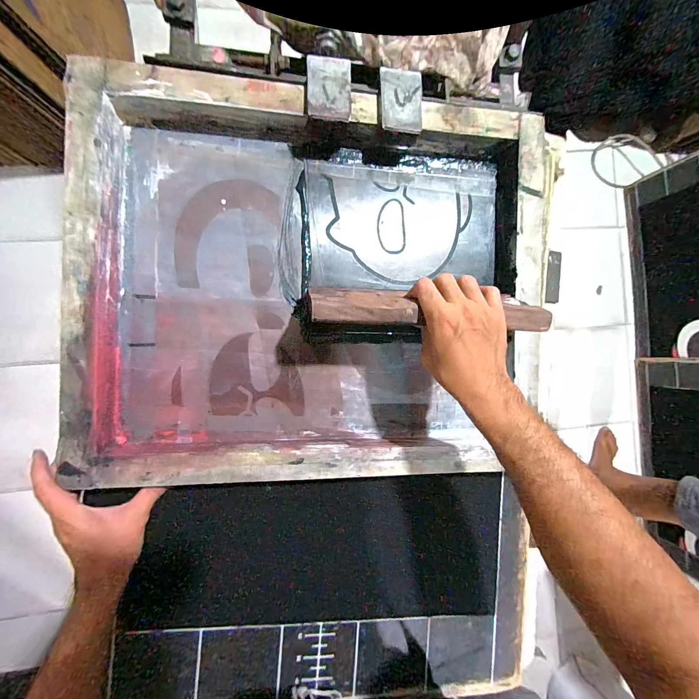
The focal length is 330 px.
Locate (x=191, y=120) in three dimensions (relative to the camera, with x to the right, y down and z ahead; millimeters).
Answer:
(-191, -277, 399)

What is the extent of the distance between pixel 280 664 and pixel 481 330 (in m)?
0.490

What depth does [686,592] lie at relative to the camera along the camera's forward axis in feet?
0.743

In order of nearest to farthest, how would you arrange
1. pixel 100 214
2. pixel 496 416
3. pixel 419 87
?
1. pixel 496 416
2. pixel 100 214
3. pixel 419 87

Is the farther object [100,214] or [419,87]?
[419,87]

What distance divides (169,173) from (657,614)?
0.618 m

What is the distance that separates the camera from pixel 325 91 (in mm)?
387

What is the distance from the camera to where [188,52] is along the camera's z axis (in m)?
0.446

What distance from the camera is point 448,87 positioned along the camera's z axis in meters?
0.427

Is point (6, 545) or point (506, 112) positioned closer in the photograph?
point (506, 112)

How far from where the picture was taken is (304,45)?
40.8cm

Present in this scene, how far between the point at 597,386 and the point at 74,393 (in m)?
1.700

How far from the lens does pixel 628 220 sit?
4.336 ft

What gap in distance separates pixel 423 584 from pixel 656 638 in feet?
0.969

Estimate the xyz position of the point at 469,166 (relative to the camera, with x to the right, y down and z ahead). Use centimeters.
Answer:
(16.9, -25.8, 46.7)

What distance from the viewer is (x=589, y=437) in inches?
52.54

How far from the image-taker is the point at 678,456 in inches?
48.86

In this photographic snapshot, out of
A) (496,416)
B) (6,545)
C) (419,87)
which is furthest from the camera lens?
(6,545)

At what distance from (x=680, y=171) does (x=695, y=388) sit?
2.539 feet

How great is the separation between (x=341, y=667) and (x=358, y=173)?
2.175 ft

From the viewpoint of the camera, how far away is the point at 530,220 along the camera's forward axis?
1.448 feet

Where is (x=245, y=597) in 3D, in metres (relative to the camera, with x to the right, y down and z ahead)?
(-0.138, 0.328, 0.437)
